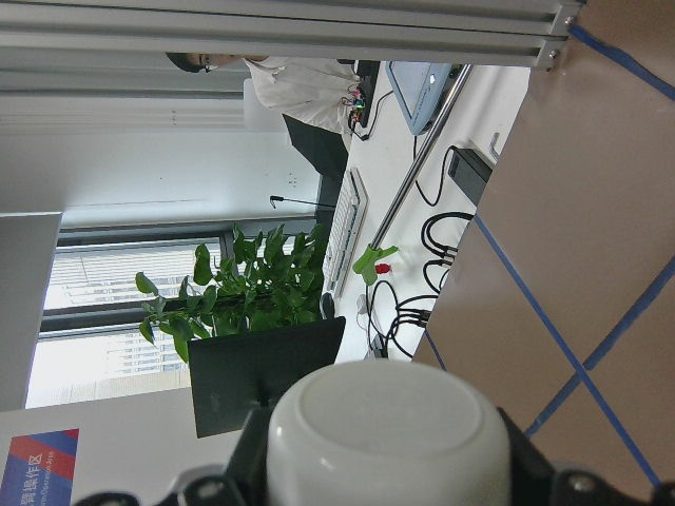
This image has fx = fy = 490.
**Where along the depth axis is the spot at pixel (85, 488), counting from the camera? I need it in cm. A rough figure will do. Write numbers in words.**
Two hundred eighteen centimetres

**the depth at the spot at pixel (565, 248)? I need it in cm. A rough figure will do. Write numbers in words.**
Forty-eight centimetres

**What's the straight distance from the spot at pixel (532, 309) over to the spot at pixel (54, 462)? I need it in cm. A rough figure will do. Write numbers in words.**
Two hundred forty-six centimetres

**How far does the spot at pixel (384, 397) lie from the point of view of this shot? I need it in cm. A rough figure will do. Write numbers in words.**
Twelve centimetres

